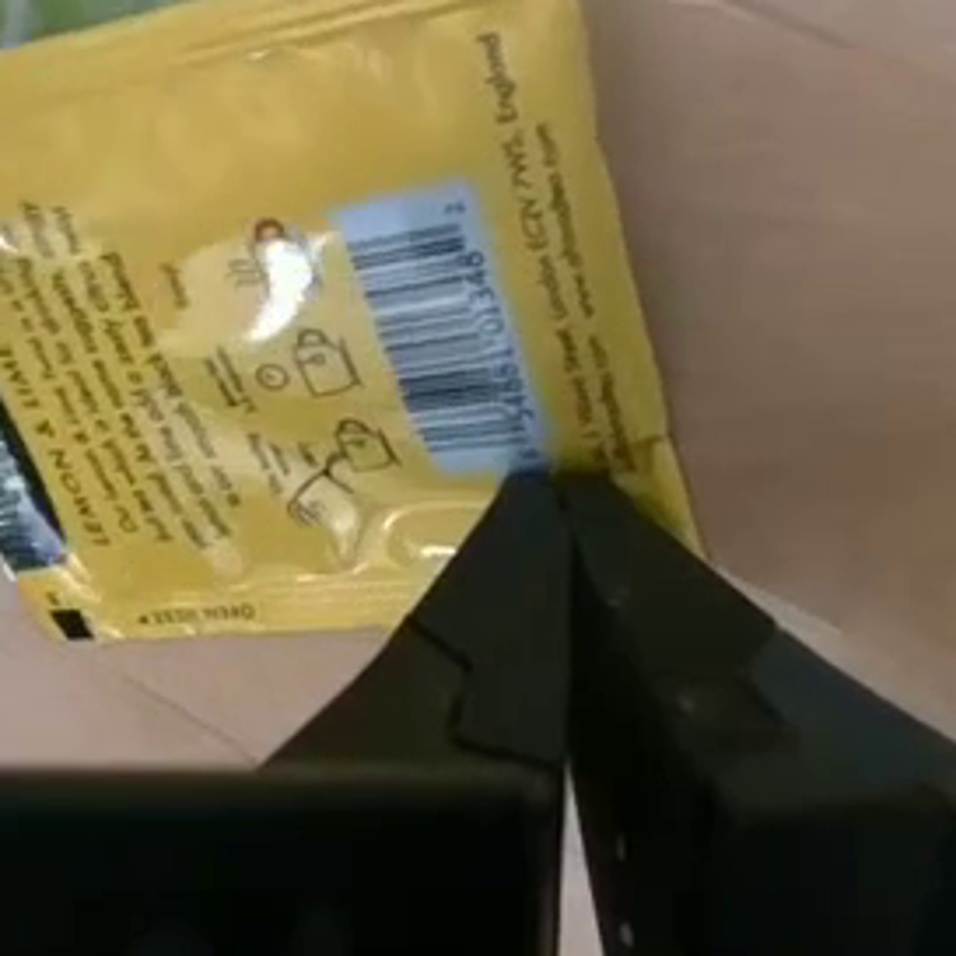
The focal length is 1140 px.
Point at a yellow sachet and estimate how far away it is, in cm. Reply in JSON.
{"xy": [222, 225], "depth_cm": 10.1}
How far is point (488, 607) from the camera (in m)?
0.076
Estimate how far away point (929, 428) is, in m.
0.097
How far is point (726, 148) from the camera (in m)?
0.096
